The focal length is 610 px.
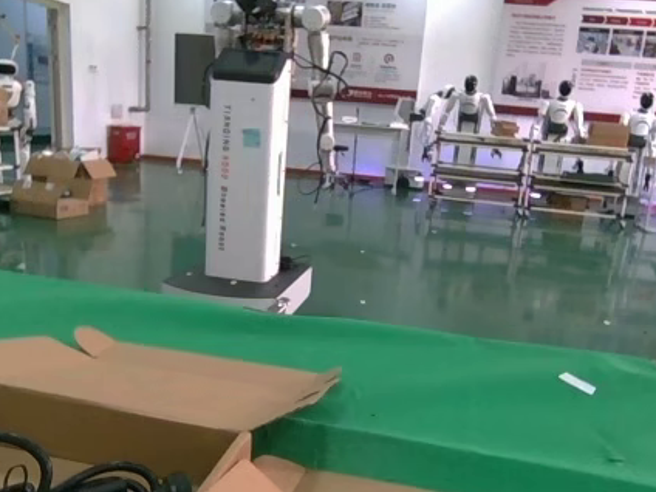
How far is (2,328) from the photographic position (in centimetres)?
72.1

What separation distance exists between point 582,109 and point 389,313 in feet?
13.384

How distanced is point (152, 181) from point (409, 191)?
262.4 cm

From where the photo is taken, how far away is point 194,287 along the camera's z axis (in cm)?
254.7

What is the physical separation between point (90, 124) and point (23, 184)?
1.939 meters

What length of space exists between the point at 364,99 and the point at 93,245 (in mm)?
3488

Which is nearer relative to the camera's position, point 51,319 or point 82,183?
point 51,319

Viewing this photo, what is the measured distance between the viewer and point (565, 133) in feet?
18.556

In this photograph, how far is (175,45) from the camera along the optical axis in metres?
6.754

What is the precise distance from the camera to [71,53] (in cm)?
625.6

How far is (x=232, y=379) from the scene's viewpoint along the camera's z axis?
615mm

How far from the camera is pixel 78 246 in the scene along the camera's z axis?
4034 millimetres

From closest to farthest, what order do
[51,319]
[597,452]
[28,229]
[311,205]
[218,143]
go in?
[597,452] → [51,319] → [218,143] → [28,229] → [311,205]

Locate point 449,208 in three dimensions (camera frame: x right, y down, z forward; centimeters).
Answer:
(116.8, -36.0, 583.7)

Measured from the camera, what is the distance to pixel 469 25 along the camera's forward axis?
622.3 cm

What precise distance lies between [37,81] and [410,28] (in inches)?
147.86

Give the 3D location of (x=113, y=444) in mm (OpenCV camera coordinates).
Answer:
(-164, 153, 460)

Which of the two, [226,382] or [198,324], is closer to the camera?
[226,382]

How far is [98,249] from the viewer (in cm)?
398.3

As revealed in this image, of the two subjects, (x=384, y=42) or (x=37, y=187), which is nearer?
(x=37, y=187)

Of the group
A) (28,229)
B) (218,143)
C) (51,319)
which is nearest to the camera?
(51,319)

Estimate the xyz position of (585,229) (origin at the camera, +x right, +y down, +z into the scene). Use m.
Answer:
(2.301, -0.143, 5.356)

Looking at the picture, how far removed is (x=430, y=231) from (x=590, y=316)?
1.861 meters
